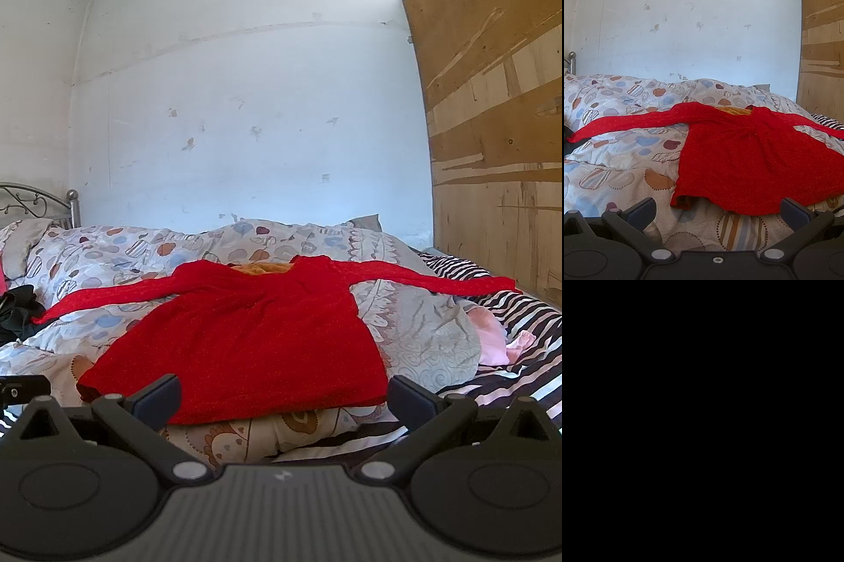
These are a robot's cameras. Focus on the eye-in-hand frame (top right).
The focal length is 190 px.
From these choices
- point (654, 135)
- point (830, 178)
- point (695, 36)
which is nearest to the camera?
point (830, 178)

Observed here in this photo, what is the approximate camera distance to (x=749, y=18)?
1472mm

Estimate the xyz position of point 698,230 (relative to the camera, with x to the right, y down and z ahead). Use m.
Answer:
(-0.009, 0.137, 0.270)

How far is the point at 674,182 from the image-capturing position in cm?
34.1

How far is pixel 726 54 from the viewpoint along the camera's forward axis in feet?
5.23

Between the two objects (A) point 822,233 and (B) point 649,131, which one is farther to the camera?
(B) point 649,131

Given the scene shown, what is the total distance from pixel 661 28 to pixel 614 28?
0.49 m

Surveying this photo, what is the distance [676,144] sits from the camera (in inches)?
18.87

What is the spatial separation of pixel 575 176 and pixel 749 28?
1.73 metres

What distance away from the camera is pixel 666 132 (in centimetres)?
55.3

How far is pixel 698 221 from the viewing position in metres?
0.28

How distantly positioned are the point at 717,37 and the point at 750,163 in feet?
4.98

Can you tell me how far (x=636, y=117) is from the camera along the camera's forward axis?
654 mm

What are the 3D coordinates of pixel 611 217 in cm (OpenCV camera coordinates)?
(-4.8, 3.8, 8.4)

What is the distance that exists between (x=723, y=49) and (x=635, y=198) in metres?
1.60

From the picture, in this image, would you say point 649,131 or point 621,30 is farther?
point 621,30

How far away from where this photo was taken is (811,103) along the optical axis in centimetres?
141.6

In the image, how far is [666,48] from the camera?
1582mm

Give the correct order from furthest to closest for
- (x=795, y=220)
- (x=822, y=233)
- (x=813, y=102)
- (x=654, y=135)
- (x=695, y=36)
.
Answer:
(x=695, y=36) → (x=813, y=102) → (x=654, y=135) → (x=795, y=220) → (x=822, y=233)

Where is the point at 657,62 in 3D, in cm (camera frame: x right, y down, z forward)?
(-43.1, -71.0, 162.3)

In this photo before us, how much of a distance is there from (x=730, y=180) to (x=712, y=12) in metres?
1.67

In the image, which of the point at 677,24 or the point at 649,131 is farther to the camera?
the point at 677,24

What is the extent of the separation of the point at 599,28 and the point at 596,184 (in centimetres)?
187.9
